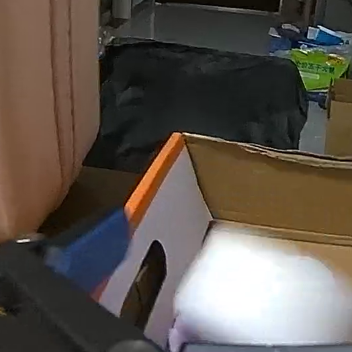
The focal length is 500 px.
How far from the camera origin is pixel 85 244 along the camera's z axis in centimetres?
12.3

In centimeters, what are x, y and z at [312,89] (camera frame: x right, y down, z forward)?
(64.8, -41.0, 228.0)

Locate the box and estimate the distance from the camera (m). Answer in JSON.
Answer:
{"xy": [321, 168], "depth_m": 0.302}

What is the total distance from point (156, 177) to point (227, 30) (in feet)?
12.28

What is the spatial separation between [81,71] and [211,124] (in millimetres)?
760

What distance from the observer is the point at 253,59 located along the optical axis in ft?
3.34

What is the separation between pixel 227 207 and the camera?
33.5 cm

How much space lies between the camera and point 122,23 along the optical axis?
3789mm

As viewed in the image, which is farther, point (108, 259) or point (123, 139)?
point (123, 139)

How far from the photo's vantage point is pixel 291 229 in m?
0.33

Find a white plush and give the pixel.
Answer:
[272,297]

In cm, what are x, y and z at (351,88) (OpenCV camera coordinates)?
(73.8, -36.5, 197.9)

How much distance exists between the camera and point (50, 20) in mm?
260

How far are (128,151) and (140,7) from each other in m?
3.45

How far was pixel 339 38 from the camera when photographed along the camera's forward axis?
2.45 metres

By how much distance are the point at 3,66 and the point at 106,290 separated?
11.9cm

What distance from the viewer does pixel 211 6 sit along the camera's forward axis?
14.406ft
